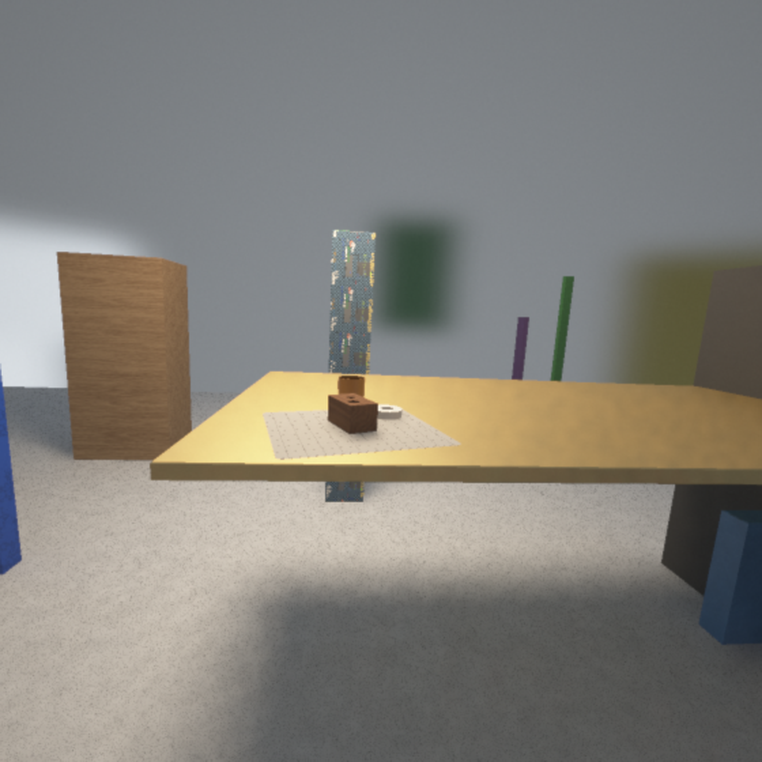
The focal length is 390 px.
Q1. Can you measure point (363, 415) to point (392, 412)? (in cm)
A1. 12.9cm

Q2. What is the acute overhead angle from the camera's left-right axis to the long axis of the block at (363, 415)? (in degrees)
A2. 59°

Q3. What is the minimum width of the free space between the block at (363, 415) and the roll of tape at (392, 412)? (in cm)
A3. 4.9cm

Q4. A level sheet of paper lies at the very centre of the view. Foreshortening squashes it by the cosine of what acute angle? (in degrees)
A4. 81°

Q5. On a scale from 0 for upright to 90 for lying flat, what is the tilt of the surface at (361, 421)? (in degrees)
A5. 0°

